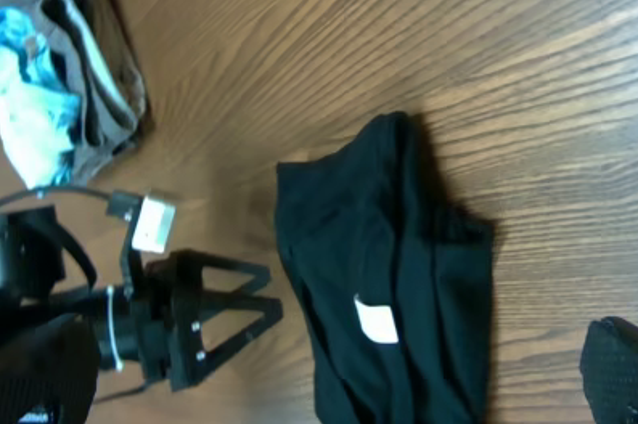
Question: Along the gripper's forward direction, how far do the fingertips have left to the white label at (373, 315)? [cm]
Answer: 19.2 centimetres

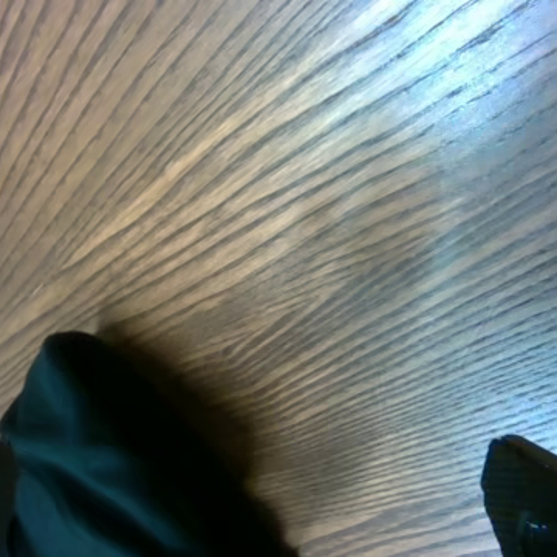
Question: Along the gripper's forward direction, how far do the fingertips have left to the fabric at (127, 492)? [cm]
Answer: 6.7 centimetres

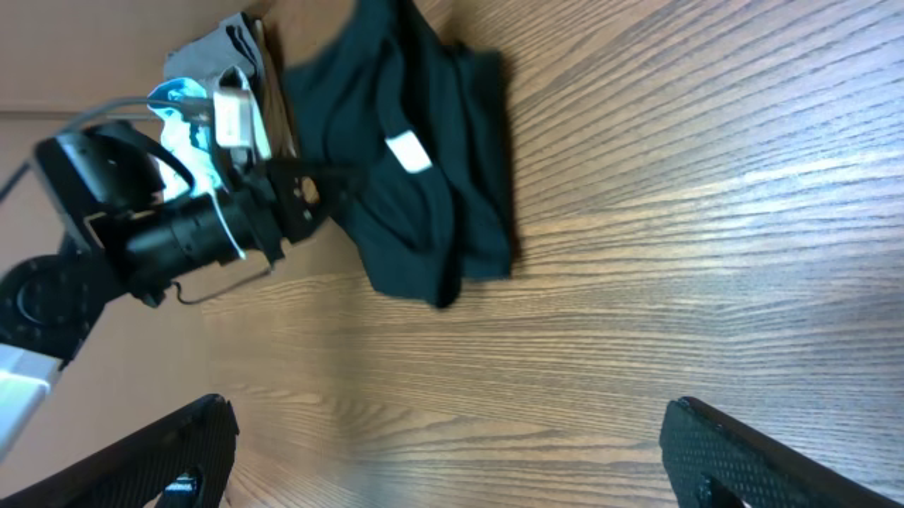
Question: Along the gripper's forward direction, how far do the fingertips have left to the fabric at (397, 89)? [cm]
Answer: 30.0 centimetres

